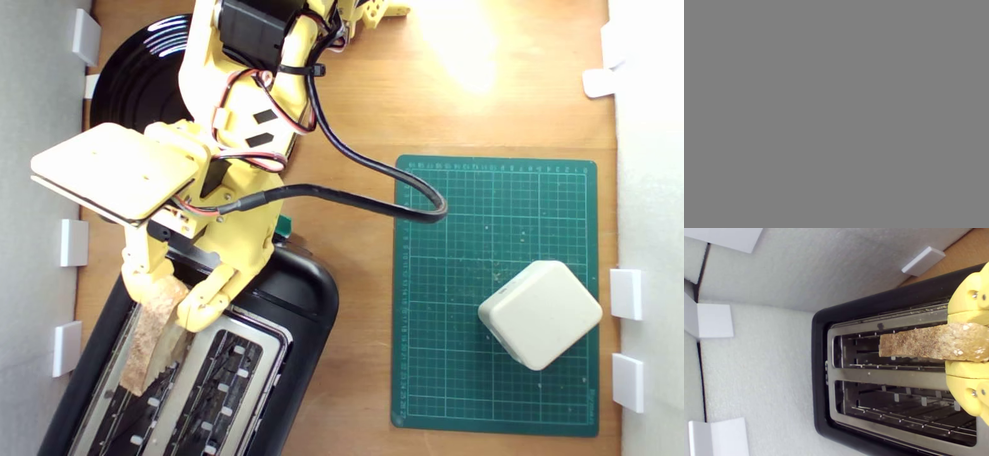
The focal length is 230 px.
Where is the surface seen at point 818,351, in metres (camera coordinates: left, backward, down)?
(0.030, -0.391, 0.015)

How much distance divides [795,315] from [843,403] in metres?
0.250

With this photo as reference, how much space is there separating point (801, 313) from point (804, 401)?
0.207 metres

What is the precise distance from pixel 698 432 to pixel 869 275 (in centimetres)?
41.5

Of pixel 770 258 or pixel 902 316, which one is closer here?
pixel 902 316

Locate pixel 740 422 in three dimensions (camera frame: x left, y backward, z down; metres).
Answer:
(0.159, -0.377, 0.134)

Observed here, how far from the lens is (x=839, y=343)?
379mm

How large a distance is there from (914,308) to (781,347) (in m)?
0.289

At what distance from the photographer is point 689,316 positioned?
374 mm

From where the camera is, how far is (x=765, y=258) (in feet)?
1.221

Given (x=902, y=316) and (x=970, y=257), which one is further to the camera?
(x=970, y=257)

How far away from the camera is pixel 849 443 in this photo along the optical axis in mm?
354

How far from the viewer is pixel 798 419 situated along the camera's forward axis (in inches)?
17.44

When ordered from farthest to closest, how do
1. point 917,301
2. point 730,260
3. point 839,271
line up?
point 839,271 → point 730,260 → point 917,301

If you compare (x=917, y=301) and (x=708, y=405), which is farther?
(x=708, y=405)

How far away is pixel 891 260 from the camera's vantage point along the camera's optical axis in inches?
18.52

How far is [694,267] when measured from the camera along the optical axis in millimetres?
349

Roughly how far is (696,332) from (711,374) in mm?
74

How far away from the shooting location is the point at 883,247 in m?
0.429

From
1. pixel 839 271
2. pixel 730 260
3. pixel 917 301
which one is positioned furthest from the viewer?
pixel 839 271

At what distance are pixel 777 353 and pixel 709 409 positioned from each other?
0.161 meters

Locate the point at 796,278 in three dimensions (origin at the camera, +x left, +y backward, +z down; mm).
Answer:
(76, -442, -119)

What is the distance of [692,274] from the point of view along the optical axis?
0.362 m
